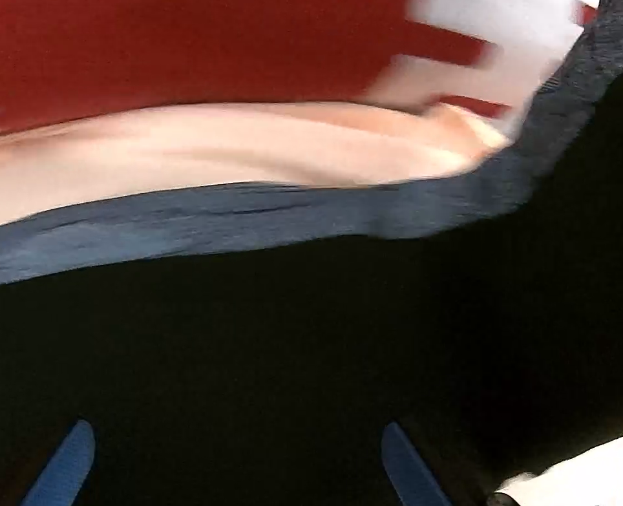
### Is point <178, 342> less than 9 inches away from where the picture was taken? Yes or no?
Yes

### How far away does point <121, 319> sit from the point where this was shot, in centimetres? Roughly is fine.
15 centimetres

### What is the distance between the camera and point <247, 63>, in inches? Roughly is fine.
7 inches

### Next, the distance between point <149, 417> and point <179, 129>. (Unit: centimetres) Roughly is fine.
14 centimetres

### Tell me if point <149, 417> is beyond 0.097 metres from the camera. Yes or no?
Yes

